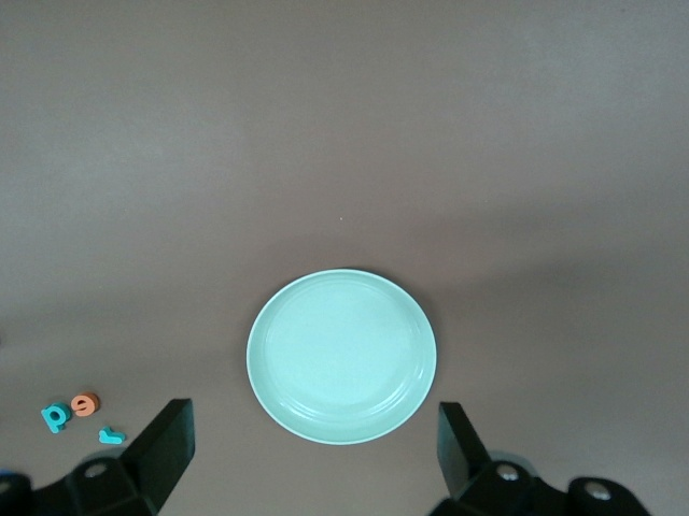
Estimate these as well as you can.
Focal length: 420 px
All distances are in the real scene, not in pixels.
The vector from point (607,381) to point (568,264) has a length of 15 cm.
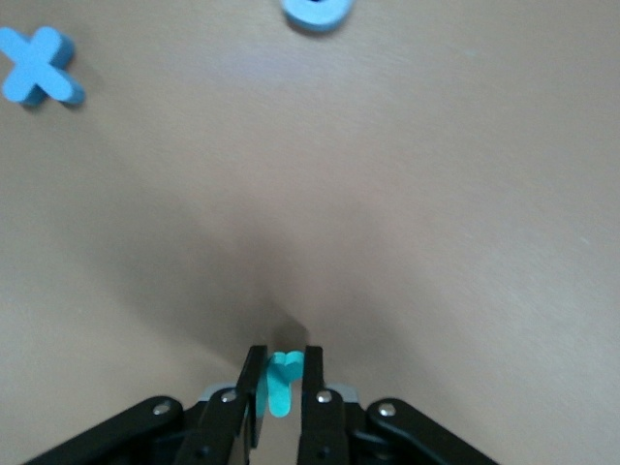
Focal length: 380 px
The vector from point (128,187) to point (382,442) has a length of 13 cm.
